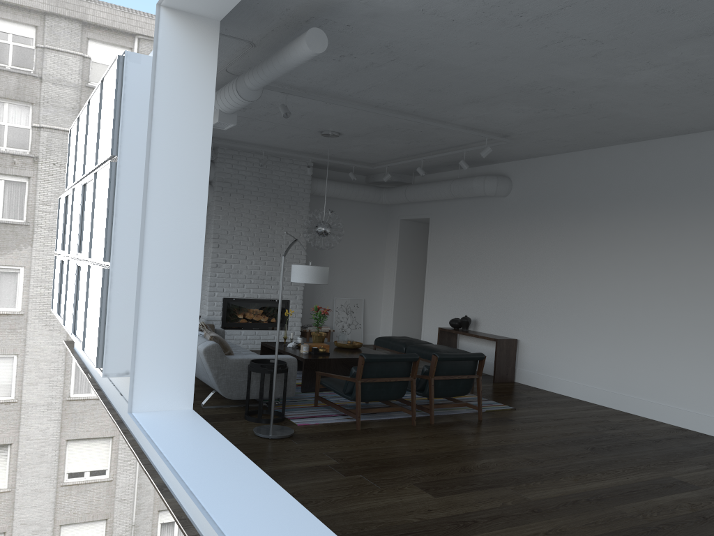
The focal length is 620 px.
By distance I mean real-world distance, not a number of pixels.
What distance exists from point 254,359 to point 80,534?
12.0 metres

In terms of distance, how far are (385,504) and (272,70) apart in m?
3.02

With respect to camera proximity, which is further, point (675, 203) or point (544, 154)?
point (544, 154)

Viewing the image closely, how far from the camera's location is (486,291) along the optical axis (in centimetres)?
955

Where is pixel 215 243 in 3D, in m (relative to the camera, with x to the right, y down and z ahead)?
(-2.24, -0.38, 9.77)

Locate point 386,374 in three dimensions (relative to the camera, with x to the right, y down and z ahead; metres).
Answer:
(0.28, 1.01, 5.89)

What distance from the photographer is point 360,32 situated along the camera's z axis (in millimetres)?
4578

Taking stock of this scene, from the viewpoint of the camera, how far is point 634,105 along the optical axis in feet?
19.5

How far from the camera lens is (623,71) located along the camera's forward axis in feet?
16.4

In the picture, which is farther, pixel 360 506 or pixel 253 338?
pixel 253 338

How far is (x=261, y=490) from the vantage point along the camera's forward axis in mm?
2434

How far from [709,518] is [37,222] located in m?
14.3

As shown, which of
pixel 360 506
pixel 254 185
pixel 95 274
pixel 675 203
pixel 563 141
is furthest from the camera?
pixel 95 274

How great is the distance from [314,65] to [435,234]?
5.73 metres

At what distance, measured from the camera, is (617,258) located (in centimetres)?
757

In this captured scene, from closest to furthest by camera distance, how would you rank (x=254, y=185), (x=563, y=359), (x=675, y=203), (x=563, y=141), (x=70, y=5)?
(x=675, y=203)
(x=563, y=141)
(x=563, y=359)
(x=254, y=185)
(x=70, y=5)

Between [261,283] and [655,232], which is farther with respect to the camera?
[261,283]

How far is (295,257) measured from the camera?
10.5 metres

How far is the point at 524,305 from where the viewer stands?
8845 mm

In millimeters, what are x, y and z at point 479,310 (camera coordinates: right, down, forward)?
(1913, 670, 9665)

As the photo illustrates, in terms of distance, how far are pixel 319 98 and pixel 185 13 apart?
281 centimetres

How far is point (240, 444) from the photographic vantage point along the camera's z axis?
499cm

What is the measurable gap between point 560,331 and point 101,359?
19.4ft
